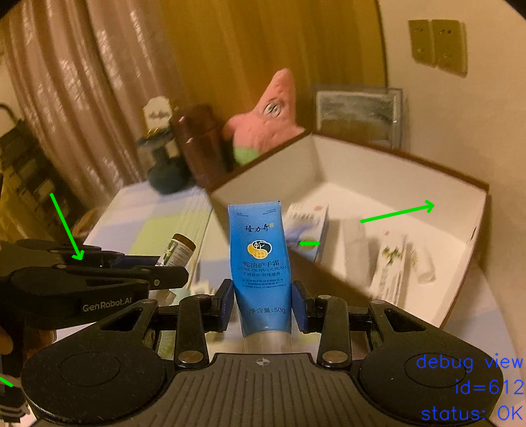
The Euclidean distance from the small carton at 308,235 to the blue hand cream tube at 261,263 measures 205 mm.
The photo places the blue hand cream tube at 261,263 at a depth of 152 mm.
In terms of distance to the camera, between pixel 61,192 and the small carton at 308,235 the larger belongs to pixel 61,192.
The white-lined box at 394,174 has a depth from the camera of 350 mm.
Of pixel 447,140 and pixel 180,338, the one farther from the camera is pixel 447,140.
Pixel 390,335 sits 62 mm from the camera.
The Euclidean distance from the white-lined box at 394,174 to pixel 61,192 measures 2515 mm.
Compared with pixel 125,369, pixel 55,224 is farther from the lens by 1553 mm.
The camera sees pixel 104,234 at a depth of 559 mm.
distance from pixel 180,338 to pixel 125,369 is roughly 22 mm
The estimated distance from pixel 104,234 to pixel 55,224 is 1740 mm.
